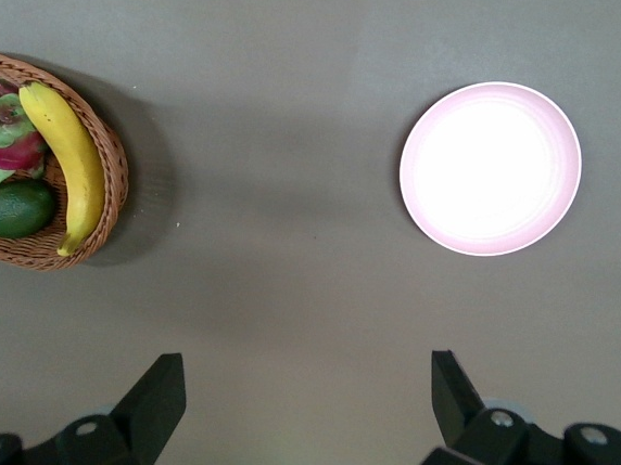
Operator: Camera's-eye view: which sideways move, right or left, would risk hitting the banana?
Robot: left
Operator: Compared with the spot now at the image centre, does the banana slip out of the picture later or earlier when the camera turns right?
Robot: earlier
